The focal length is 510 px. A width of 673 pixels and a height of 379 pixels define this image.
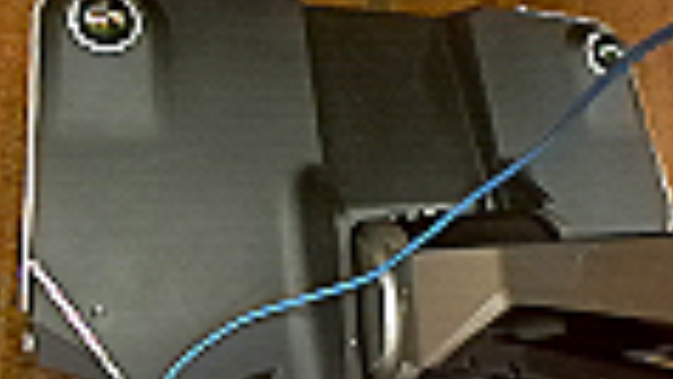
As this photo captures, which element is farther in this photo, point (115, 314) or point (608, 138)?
point (608, 138)

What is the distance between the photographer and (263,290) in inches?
15.88

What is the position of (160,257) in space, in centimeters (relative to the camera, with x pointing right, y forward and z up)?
(-13.4, 40.1, -5.2)

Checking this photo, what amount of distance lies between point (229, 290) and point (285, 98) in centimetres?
17.1

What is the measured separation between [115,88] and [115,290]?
16.2cm

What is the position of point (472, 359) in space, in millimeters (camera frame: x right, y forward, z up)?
(85, 320, -106)

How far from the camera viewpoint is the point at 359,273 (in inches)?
15.03

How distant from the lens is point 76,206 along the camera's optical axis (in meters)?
0.399

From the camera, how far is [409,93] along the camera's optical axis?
0.533 meters

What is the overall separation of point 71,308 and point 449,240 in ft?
0.893

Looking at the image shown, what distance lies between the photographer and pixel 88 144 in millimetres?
411

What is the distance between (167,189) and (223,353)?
13.5 cm

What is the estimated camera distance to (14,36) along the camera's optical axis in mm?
671

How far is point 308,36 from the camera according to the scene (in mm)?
518

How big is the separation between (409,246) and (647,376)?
6.73 inches

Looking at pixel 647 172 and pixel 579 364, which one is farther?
pixel 647 172

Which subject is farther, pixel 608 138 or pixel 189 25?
pixel 608 138

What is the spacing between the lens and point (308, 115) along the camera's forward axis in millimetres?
454

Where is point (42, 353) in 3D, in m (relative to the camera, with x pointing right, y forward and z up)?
(-0.211, 0.380, -0.118)

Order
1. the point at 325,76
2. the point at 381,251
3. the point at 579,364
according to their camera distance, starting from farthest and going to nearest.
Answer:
the point at 325,76 > the point at 381,251 > the point at 579,364

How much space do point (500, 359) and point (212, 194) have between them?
247 mm

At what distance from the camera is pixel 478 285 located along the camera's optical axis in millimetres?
309

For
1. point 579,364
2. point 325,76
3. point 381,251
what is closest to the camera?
point 579,364
